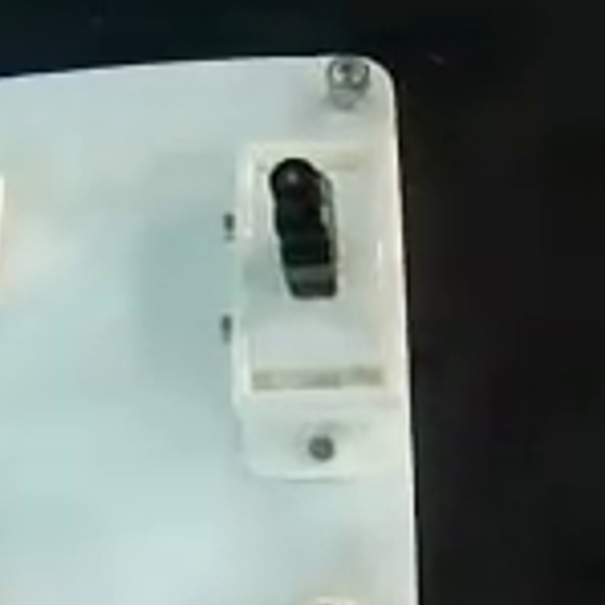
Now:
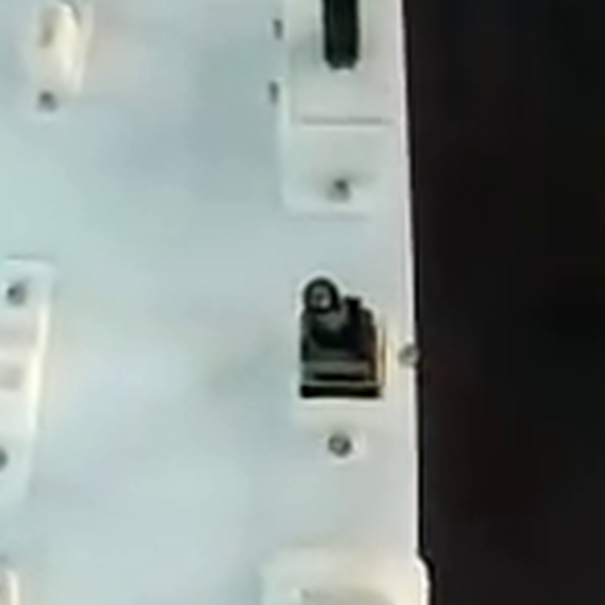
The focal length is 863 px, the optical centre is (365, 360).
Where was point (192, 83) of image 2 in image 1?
[129, 284]
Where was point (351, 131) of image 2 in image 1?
[330, 394]
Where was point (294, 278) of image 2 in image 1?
[268, 565]
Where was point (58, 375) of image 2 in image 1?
out of view
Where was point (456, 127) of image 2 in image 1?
[472, 329]
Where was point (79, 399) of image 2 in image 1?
out of view
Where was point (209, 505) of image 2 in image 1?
out of view
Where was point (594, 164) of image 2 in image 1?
out of view
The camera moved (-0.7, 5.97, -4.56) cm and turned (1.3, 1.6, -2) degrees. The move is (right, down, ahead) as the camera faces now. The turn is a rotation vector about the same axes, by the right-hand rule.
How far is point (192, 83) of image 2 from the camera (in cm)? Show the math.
Same point in image 1: (129, 284)
Lens distortion: too large to triangulate
Estimated depth ~ 21.6 cm
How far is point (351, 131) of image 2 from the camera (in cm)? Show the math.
Same point in image 1: (330, 394)
Lens distortion: small
Corrected for the turn = (330, 394) rotated by (-1.3, -1.6, 2) degrees = (304, 412)
Disparity in y = 412 - 131 = 281 px
Pixels from centre = 412 - 360 = 52 px
Depth = (focal length * move down - pixels from centre * move ahead) / disparity = (863 * 5.97 - 52 * (-4.56)) / 281 = (5152.11 - (-237.12)) / 281 = 5389.23 / 281 = 19.2 cm
